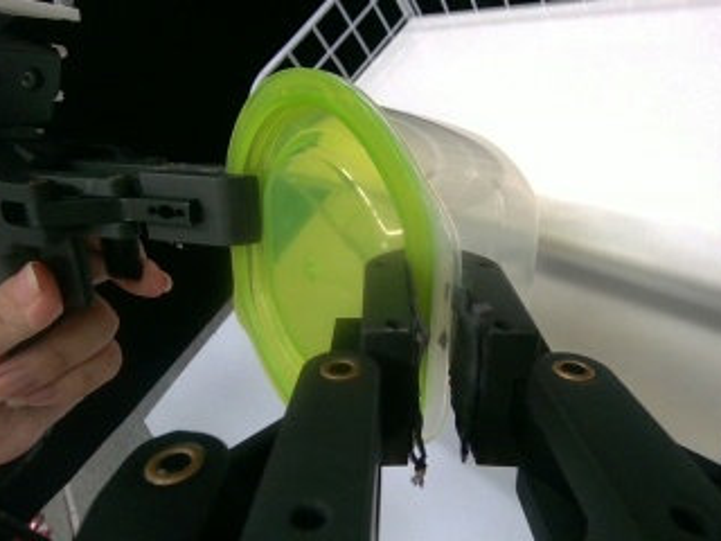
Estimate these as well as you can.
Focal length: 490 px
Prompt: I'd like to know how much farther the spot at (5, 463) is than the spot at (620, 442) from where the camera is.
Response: 17.6 cm

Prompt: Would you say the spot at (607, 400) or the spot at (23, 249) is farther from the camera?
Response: the spot at (23, 249)

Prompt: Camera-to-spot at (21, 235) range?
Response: 15.5 cm

